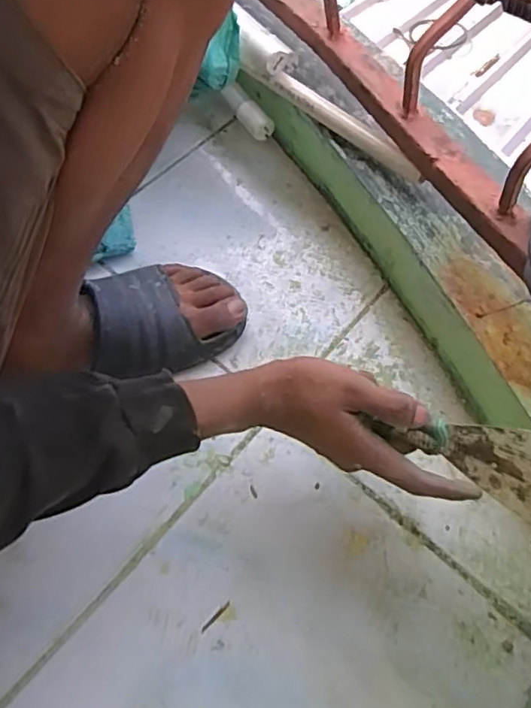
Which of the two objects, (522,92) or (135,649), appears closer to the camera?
(135,649)

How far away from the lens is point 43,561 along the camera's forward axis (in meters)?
0.535

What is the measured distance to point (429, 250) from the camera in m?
0.490

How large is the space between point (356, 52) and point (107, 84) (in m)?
0.296

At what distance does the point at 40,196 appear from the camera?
35.5 centimetres

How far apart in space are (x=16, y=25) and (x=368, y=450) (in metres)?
0.327

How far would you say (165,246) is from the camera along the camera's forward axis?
0.658 meters

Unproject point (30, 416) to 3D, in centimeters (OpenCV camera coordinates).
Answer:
(-13.2, 3.2, 37.2)

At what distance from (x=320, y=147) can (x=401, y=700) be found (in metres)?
0.472

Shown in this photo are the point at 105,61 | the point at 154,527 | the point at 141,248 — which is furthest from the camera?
the point at 141,248

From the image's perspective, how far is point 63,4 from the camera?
0.291 m

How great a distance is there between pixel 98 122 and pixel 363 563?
0.378 m

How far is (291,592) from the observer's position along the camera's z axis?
0.496m

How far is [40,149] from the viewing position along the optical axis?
0.338 meters

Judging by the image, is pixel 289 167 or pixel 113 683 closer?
pixel 113 683

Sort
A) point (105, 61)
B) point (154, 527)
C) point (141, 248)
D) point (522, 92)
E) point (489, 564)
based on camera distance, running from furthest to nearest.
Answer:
1. point (522, 92)
2. point (141, 248)
3. point (154, 527)
4. point (489, 564)
5. point (105, 61)

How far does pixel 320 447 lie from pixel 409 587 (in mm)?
144

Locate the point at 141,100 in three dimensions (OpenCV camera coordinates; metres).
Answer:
(-0.075, -0.152, 0.347)

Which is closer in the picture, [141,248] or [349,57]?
[349,57]

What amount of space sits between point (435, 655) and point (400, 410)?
0.626 ft

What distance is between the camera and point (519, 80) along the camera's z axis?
2.333 metres

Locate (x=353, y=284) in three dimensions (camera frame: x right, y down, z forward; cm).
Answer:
(9.2, -7.2, 60.4)

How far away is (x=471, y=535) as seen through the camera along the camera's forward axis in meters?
0.491
